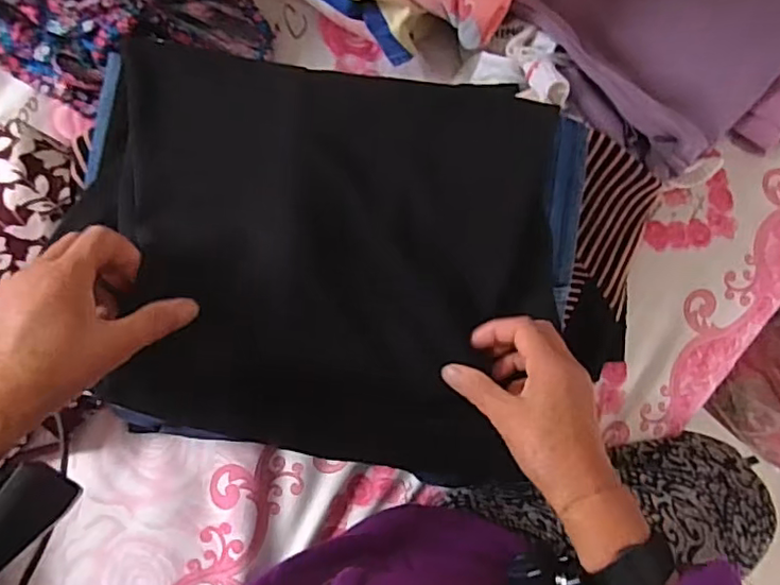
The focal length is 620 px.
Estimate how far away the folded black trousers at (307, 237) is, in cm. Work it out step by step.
Edges: (63, 217), (554, 316)
Real size ≈ 34.9 cm
Size in pixels = √((554 − 63)² + (316 − 217)²) = 501 px
Depth = focal length × real size / size in pixels = 620 × 34.9 / 501 = 43.2 cm
